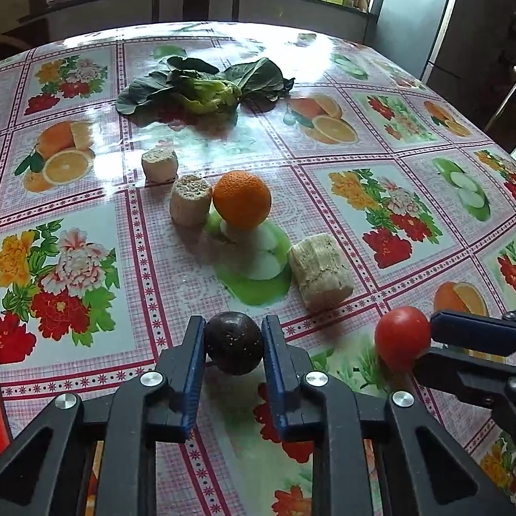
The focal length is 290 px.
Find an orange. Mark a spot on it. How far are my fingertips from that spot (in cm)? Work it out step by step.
Where the fingertips would meet: pixel (232, 325), depth ≈ 13.1 cm
Orange: pixel (240, 193), depth ≈ 15.3 cm
Forward = object depth − fingertip depth = 15.3 − 13.1 = 2.2 cm
Right of the fingertips ≈ 0.5 cm
Down from the fingertips ≈ -6.5 cm
Total distance = √(forward² + right² + down²) = √(2.2² + 0.5² + (-6.5)²) = 6.9 cm
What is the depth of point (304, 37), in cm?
36.6
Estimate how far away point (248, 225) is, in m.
0.163
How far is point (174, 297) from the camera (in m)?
0.145
